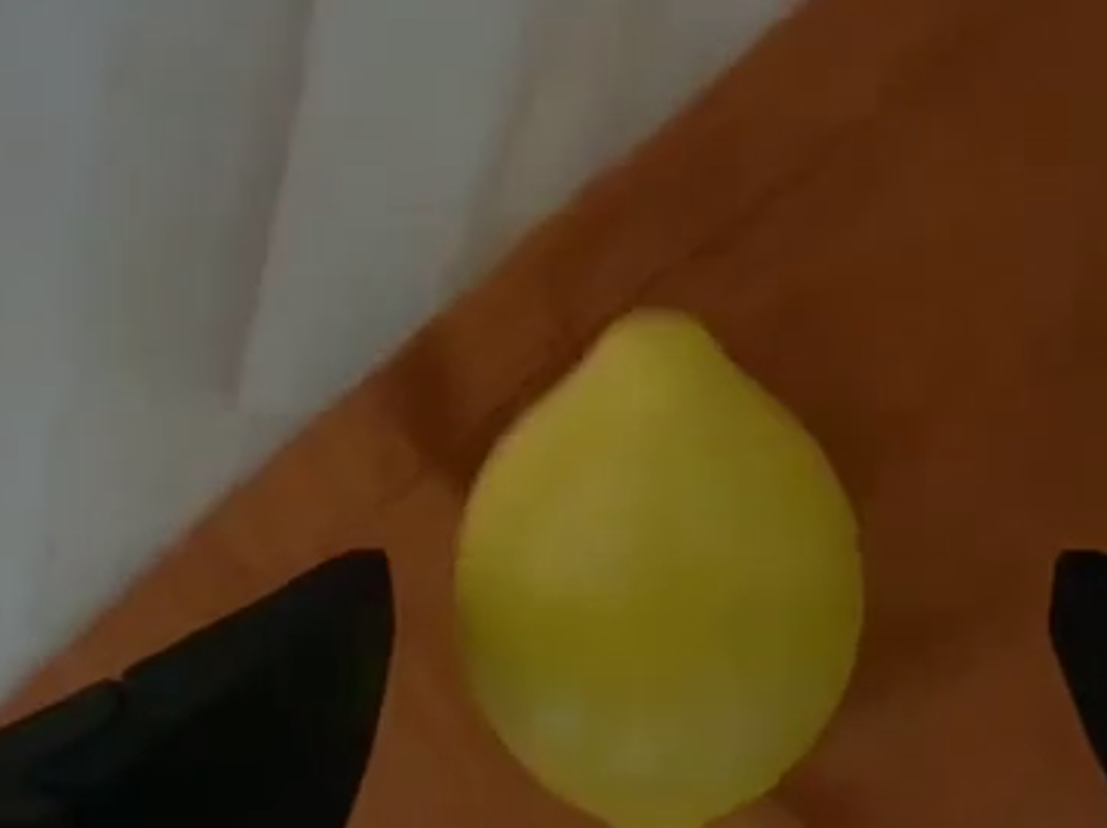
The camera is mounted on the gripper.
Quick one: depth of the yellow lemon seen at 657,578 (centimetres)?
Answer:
9.1 cm
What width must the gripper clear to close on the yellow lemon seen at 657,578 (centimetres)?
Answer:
4.4 cm
